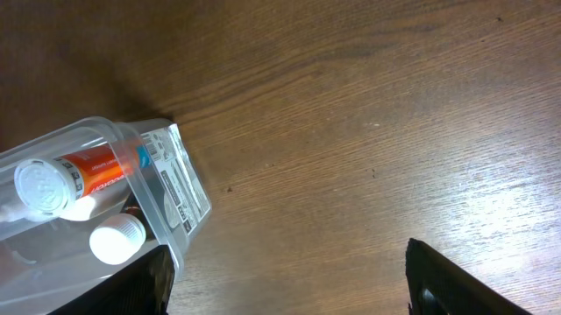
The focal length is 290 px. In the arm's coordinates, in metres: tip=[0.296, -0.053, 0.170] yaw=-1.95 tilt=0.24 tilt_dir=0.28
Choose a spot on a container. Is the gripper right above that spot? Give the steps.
Container: at (51, 268)
Spot straight below the gripper: (307, 148)
Offset right in the image ≈ -0.321 m
Offset up in the image ≈ -0.172 m
Image right, in the arm's axes = (cos(yaw), sin(yaw)) = (cos(-1.95), sin(-1.95)) = (-0.370, -0.929)
Image up, in the arm's axes = (-sin(yaw), cos(yaw)) = (0.929, -0.370)
Move = offset right × image right + offset up × image up = -0.321 × (-0.370, -0.929) + (-0.172) × (0.929, -0.370) = (-0.041, 0.362) m
New position = tip + move = (0.296, -0.053) + (-0.041, 0.362) = (0.255, 0.309) m
Distance to move = √((-0.041)² + 0.362²) = 0.364 m
Lined up (within 0.02 m)? 0.364 ≥ 0.02, so no
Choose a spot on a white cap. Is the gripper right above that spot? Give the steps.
White cap: at (117, 237)
Spot straight below the gripper: (307, 148)
Offset right in the image ≈ -0.116 m
Offset up in the image ≈ -0.041 m
Image right, in the arm's axes = (cos(yaw), sin(yaw)) = (cos(-1.95), sin(-1.95)) = (-0.370, -0.929)
Image up, in the arm's axes = (-sin(yaw), cos(yaw)) = (0.929, -0.370)
Move = offset right × image right + offset up × image up = -0.116 × (-0.370, -0.929) + (-0.041) × (0.929, -0.370) = (0.005, 0.123) m
New position = tip + move = (0.296, -0.053) + (0.005, 0.123) = (0.301, 0.070) m
Distance to move = √(0.005² + 0.123²) = 0.123 m
Lined up (within 0.02 m)? 0.123 ≥ 0.02, so no
